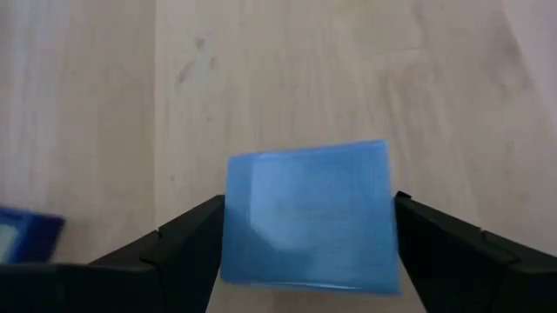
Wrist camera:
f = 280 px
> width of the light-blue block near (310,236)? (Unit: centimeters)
Around 5.5 centimeters, I'd say.
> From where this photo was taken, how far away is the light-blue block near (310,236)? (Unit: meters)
0.088 meters or so.
